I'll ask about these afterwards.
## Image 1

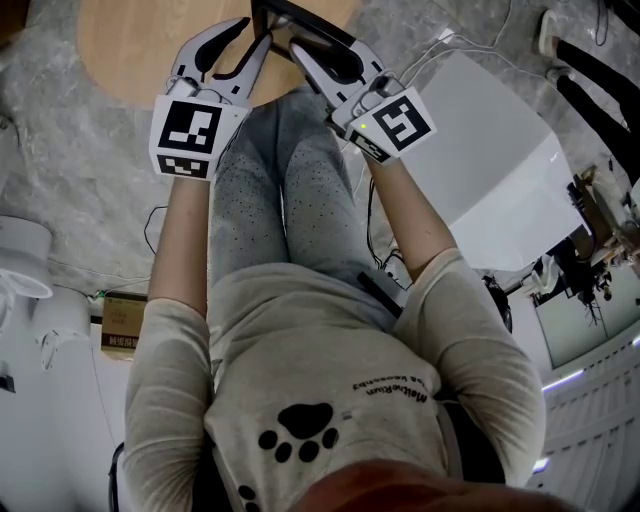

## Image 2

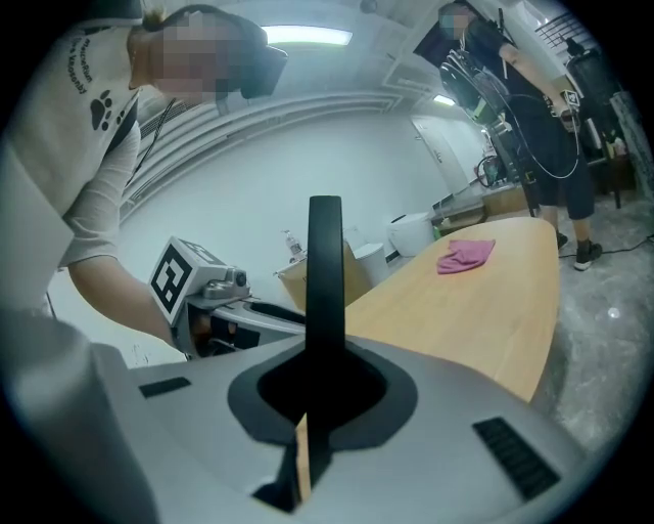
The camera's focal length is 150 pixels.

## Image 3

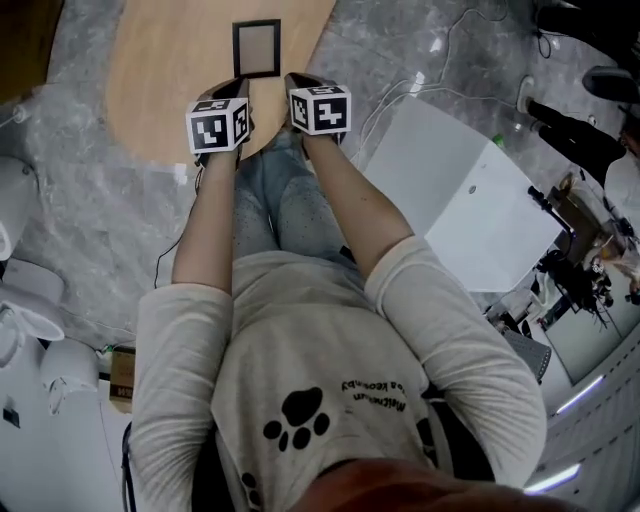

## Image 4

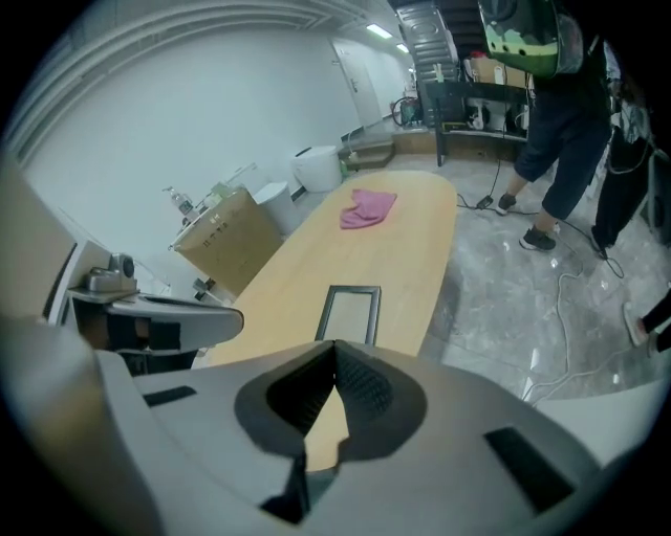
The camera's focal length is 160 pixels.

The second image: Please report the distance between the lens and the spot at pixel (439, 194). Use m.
2.51 metres
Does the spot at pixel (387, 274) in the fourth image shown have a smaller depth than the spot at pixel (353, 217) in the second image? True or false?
True
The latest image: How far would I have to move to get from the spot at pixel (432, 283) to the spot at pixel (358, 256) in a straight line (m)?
0.18 metres
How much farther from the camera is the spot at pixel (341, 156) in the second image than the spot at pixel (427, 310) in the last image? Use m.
1.74 metres
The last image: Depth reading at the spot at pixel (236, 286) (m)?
0.98 metres
